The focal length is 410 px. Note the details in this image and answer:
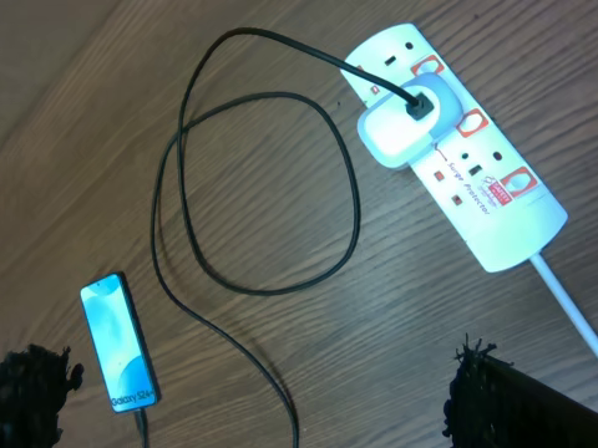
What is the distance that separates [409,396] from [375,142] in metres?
0.22

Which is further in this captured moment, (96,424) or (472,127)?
(96,424)

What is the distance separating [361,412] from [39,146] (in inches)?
20.34

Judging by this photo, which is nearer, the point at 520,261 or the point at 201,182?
the point at 520,261

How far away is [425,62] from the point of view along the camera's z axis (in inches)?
12.66

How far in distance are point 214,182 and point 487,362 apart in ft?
1.19

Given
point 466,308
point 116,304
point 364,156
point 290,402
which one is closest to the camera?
point 466,308

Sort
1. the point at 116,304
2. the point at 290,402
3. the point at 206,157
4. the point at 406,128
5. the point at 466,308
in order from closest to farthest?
the point at 406,128 < the point at 466,308 < the point at 290,402 < the point at 206,157 < the point at 116,304

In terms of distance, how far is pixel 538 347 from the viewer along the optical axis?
1.046ft

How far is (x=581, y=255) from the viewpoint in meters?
0.31

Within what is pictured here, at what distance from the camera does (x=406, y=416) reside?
1.160 feet

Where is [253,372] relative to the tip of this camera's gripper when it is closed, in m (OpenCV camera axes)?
(-0.038, 0.116, 0.312)

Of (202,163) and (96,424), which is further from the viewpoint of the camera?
(96,424)

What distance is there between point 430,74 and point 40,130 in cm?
49.7

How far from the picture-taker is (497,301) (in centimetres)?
32.8

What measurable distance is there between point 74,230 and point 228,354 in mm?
263

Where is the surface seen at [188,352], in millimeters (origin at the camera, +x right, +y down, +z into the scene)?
(-122, 142, 435)

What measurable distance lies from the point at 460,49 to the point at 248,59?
0.19m

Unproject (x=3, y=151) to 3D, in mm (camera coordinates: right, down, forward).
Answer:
(-430, -106, 547)

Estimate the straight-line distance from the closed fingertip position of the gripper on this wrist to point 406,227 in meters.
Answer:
0.28

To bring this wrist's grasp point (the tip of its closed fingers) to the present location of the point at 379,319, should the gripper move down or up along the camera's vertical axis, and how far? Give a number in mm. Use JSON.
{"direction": "down", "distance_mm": 49}

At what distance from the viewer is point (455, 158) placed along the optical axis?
313mm

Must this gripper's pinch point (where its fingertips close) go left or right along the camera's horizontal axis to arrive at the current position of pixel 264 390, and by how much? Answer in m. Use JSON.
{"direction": "left", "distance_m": 0.026}

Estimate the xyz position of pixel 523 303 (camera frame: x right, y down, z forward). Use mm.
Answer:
(170, 60, 322)

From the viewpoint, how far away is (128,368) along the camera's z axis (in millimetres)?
455

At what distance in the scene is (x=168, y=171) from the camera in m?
0.44

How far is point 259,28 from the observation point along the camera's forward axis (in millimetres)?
399
